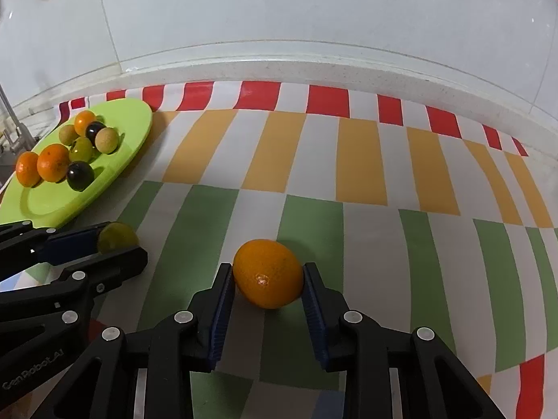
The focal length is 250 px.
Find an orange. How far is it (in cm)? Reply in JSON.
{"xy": [267, 272], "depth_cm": 10.3}
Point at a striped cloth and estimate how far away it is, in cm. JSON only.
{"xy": [422, 212], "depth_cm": 15.1}
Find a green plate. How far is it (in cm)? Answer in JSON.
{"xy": [62, 199], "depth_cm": 17.4}
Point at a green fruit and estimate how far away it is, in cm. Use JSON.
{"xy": [116, 236], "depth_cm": 12.6}
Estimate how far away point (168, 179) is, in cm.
18.4
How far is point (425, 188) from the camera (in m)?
0.16
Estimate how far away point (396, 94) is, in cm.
22.6
